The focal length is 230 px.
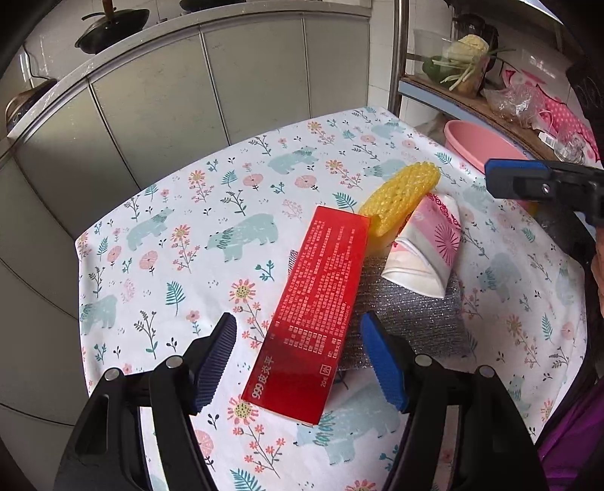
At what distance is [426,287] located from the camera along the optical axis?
138 millimetres

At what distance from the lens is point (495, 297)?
144 millimetres

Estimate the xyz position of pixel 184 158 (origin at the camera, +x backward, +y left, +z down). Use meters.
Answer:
(-0.753, 0.438, -0.377)

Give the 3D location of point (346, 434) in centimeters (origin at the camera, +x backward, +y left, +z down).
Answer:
(-10.7, -2.8, 10.6)

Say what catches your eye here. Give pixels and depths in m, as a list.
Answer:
- red box (317, 306): 0.125 m
- silver pouch (408, 314): 0.140 m
- table (159, 272): 0.183 m

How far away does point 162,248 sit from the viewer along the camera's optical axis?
19.8 cm

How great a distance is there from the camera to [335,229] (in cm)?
15.3

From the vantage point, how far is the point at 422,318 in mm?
138

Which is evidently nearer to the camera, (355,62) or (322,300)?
(322,300)

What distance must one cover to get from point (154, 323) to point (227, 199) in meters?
0.14

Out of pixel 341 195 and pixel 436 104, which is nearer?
pixel 341 195

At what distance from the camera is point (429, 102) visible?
423 mm

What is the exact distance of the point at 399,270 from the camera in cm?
14.7

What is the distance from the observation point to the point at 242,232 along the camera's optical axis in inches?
7.91

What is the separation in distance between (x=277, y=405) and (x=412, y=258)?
11.6cm

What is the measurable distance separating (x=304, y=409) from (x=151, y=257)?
0.623ft

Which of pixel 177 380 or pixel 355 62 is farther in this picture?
pixel 355 62

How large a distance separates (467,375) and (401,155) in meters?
0.27
